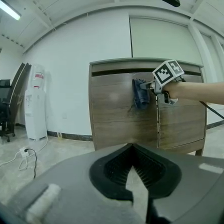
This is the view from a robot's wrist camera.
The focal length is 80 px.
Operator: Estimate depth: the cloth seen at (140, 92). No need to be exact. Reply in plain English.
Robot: Along the camera's viewing axis, the cloth seen at (140, 92) is 34 cm out.
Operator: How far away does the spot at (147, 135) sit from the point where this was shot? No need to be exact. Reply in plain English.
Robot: Relative to the camera, the spot at (147, 135) sits at a depth of 37 cm.
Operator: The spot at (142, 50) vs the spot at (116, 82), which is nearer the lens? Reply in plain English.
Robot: Weighing the spot at (142, 50) against the spot at (116, 82) for camera distance, the nearer is the spot at (116, 82).
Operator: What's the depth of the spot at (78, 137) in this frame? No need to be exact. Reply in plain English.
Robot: Along the camera's viewing axis, the spot at (78, 137) is 110 cm out.
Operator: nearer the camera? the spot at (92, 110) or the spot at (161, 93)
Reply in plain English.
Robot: Of the spot at (92, 110) and the spot at (161, 93), the one in front from the camera's view is the spot at (161, 93).
